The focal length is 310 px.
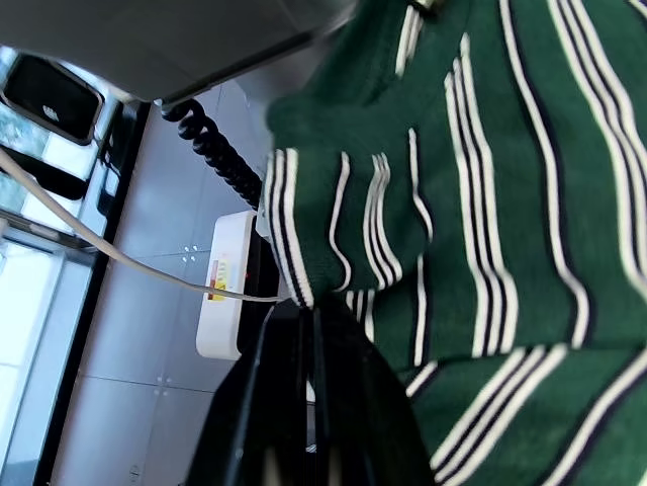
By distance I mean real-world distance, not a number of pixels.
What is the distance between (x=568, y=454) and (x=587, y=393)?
0.02 meters

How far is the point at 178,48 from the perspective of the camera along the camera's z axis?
0.14 meters

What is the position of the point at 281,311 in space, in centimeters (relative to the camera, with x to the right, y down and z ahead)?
(-1.0, 1.2, 7.9)

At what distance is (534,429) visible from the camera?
0.376 feet

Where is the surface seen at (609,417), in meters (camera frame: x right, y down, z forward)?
(0.109, 0.057, 0.114)

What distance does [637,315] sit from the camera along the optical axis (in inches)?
4.80

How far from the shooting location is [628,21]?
141mm

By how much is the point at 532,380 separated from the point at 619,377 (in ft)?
0.11

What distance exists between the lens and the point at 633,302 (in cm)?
12.3

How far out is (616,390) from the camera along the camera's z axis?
4.60 inches

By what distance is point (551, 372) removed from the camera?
4.74 inches

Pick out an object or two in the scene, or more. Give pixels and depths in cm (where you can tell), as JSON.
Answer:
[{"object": "white box", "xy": [233, 304]}, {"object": "striped hem", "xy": [312, 259], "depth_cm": 8.4}]

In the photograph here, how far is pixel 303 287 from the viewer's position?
8.0cm
